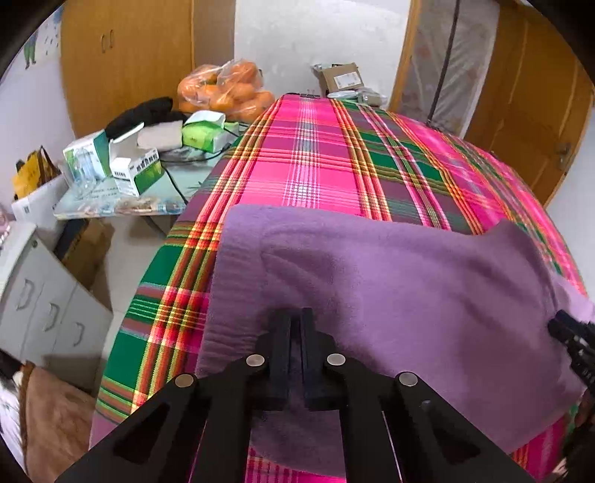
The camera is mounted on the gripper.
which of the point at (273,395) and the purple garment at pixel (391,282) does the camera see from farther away That's the purple garment at pixel (391,282).
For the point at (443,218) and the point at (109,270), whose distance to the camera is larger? The more distant is the point at (109,270).
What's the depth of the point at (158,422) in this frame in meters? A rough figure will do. It's about 0.05 m away.
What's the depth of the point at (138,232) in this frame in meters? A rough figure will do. I'd say 1.05 m.
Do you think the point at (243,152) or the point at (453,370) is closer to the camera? The point at (453,370).
